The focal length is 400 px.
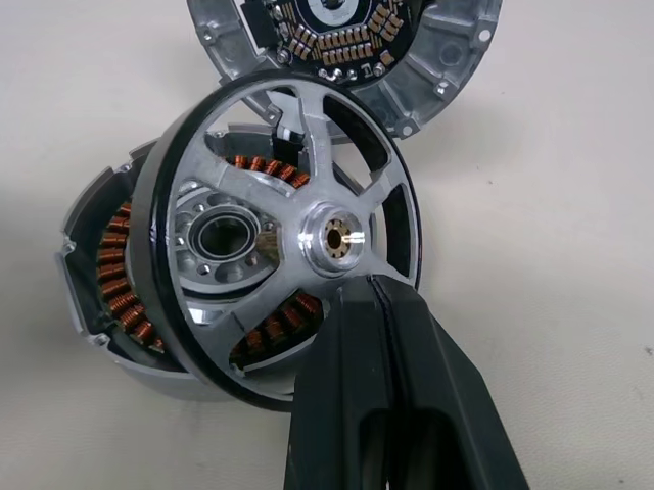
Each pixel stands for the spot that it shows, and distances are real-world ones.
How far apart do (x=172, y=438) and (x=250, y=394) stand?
41mm

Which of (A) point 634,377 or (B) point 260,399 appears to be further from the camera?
(A) point 634,377

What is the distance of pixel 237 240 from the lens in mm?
114

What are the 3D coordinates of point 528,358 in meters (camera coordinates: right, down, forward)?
(0.063, 0.035, 0.121)

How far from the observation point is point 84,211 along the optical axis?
0.122m

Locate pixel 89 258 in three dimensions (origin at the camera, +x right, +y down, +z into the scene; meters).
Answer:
(-0.068, 0.004, 0.119)

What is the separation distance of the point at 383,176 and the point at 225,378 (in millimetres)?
69

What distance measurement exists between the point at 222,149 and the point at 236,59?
0.101 feet

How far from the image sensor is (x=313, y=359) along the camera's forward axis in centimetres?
6.8

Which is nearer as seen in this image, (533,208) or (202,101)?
(202,101)

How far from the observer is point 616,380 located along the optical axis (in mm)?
118

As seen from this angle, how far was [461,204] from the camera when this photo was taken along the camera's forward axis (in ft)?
0.509

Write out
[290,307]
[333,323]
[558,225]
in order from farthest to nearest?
[558,225] → [290,307] → [333,323]

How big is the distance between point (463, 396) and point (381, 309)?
2.1 cm

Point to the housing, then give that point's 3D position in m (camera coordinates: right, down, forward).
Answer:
(101, 265), at (-0.062, 0.006, 0.114)

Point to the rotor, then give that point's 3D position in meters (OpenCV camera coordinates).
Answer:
(287, 254), at (-0.007, 0.002, 0.091)

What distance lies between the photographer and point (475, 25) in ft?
0.351

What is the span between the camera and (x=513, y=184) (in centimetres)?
16.2

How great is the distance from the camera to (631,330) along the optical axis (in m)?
0.127
